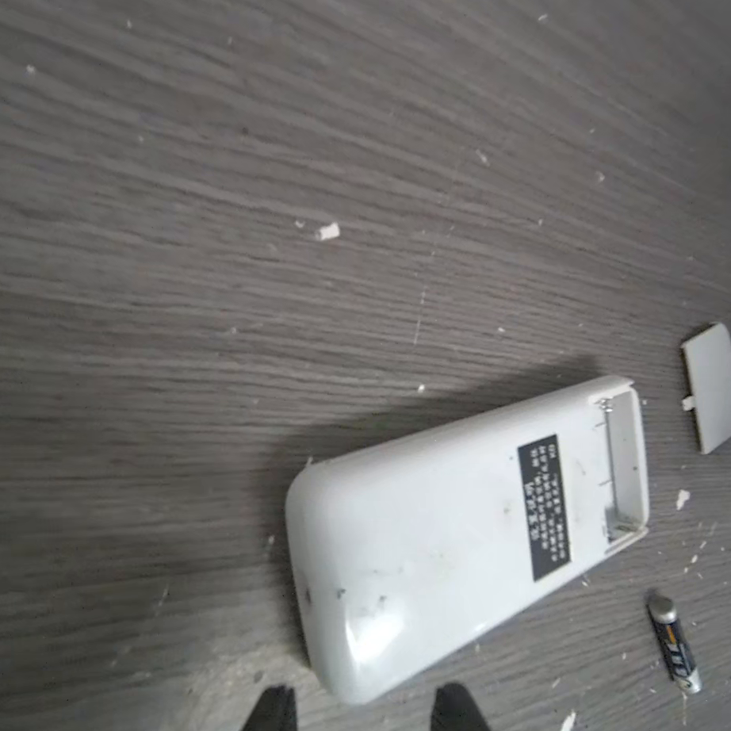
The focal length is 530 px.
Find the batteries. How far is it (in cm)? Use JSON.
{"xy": [675, 643], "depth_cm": 21.6}
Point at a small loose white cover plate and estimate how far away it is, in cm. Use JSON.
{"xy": [712, 389], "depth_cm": 23.4}
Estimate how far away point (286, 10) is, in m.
0.128
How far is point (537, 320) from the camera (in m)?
0.178
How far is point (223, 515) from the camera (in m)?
0.121
